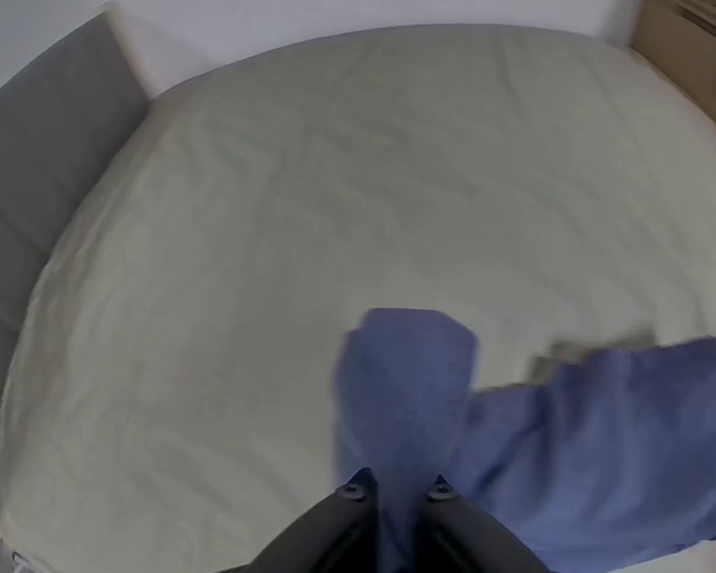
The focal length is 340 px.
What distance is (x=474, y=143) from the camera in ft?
1.315

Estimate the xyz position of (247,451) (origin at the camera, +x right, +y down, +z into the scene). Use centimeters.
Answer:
(-9.6, 13.4, 25.1)

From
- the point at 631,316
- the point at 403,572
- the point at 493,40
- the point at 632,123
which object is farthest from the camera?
the point at 493,40

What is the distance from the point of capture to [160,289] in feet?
1.219

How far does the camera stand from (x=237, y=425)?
26.5 centimetres

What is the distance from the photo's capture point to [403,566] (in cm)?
7.1

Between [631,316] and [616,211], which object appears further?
[616,211]

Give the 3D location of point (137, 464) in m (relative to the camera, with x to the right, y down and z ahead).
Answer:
(-0.227, 0.167, 0.261)

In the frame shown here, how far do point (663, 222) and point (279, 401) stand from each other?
468mm

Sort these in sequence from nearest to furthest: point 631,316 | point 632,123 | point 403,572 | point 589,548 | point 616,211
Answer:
point 403,572, point 589,548, point 631,316, point 616,211, point 632,123

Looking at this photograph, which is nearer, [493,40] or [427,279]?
[427,279]

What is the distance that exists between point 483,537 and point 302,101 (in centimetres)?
64.0

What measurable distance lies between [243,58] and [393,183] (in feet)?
2.715

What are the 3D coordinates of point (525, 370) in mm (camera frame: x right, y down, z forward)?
(134, 66, 241)

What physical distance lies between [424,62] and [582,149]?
0.372m

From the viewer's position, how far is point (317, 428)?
0.251 m

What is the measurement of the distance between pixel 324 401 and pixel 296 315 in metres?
0.087

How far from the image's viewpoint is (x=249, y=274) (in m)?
0.350

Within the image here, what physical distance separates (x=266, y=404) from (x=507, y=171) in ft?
1.187

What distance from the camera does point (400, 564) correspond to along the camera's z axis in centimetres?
7.1

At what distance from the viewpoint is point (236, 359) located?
29.9cm

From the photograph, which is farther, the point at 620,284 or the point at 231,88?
the point at 231,88

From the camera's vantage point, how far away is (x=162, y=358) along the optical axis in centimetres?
31.9
